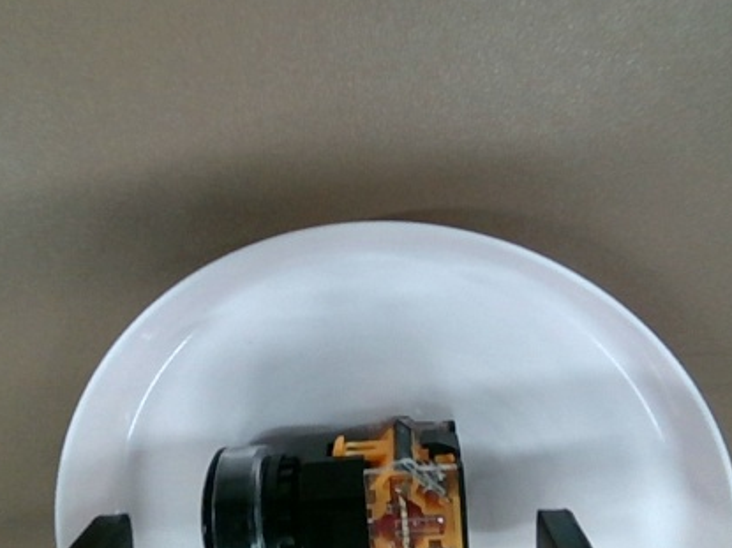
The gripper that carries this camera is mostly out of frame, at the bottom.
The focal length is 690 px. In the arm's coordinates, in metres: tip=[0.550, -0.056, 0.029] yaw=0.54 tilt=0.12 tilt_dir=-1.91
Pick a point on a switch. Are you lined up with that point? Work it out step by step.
Switch: pixel (341, 518)
Going straight down, the gripper lands at: (338, 510)
Error right in the image ≈ 0.001 m
Error up in the image ≈ -0.003 m
Image right, in the arm's axes = (cos(yaw), sin(yaw)) = (cos(0.54), sin(0.54)) = (0.858, 0.514)
Image up, in the arm's axes = (-sin(yaw), cos(yaw)) = (-0.514, 0.858)
Move = error right × image right + error up × image up = 0.001 × (0.858, 0.514) + (-0.003) × (-0.514, 0.858) = (0.002, -0.002) m
Goal = tip + move = (0.550, -0.056) + (0.002, -0.002) = (0.552, -0.058) m
Length of the move = √(0.002² + (-0.002)²) = 0.003 m
Lined up (within 0.02 m)? 0.003 < 0.02, so yes
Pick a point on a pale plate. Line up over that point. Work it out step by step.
Pale plate: pixel (394, 307)
Going straight down, the gripper lands at: (338, 510)
Error right in the image ≈ 0.013 m
Error up in the image ≈ 0.046 m
Image right, in the arm's axes = (cos(yaw), sin(yaw)) = (cos(0.54), sin(0.54)) = (0.858, 0.514)
Image up, in the arm's axes = (-sin(yaw), cos(yaw)) = (-0.514, 0.858)
Move = error right × image right + error up × image up = 0.013 × (0.858, 0.514) + 0.046 × (-0.514, 0.858) = (-0.012, 0.046) m
Goal = tip + move = (0.550, -0.056) + (-0.012, 0.046) = (0.538, -0.010) m
Length of the move = √((-0.012)² + 0.046²) = 0.048 m
Already lined up (within 0.02 m)? 0.048 ≥ 0.02, so no
